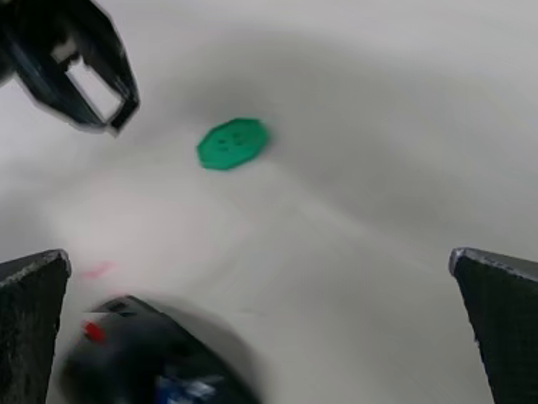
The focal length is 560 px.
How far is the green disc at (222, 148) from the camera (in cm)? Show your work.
Physical size ≈ 4.7 cm
Opposite edges: (198, 161), (266, 127)
Size in pixels = √((266 - 198)² + (161 - 127)²) = 76 px
Depth = focal length × physical size / size in pixels = 560 × 4.7 / 76 = 34.6 cm
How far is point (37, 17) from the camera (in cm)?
22.8
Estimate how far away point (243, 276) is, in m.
0.281
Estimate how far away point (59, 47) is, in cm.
23.6
